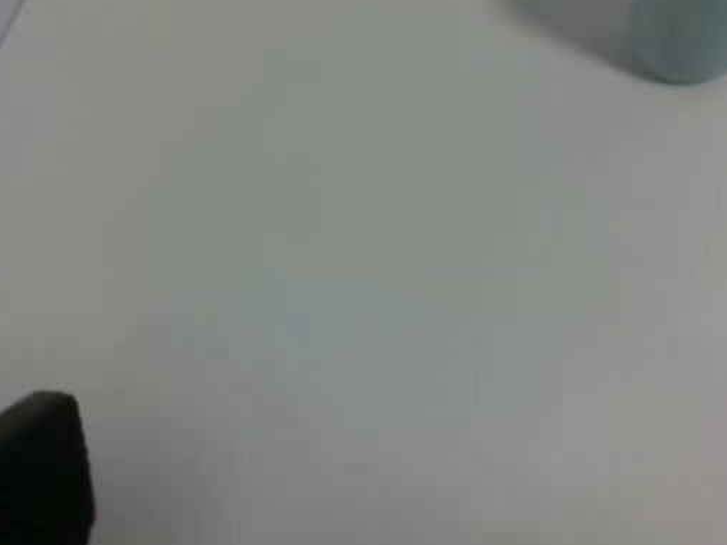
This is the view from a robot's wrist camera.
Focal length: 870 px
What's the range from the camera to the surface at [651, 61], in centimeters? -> The surface at [651, 61] sits about 41.9 centimeters away.
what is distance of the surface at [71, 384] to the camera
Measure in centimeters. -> About 35.4 centimeters.
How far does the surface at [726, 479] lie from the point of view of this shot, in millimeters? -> The camera is 314 millimeters from the surface at [726, 479].
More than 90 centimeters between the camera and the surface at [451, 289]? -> No
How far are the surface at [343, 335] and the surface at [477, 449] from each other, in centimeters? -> Just about 7.2 centimeters.
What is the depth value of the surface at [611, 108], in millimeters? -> Close to 420 millimeters.
